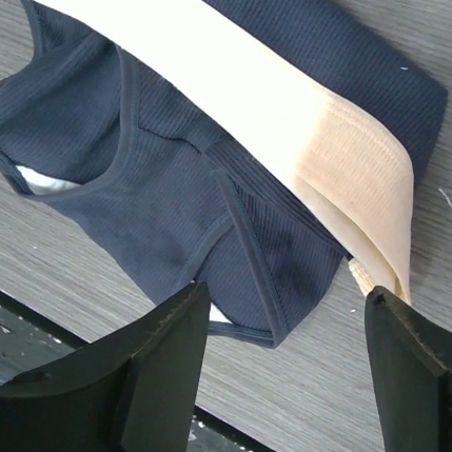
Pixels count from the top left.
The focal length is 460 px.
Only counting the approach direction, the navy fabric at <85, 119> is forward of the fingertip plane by 11.3 centimeters.
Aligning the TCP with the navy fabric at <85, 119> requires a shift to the left.
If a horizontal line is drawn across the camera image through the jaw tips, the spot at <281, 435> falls below it.
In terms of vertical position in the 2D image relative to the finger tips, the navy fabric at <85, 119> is further up.
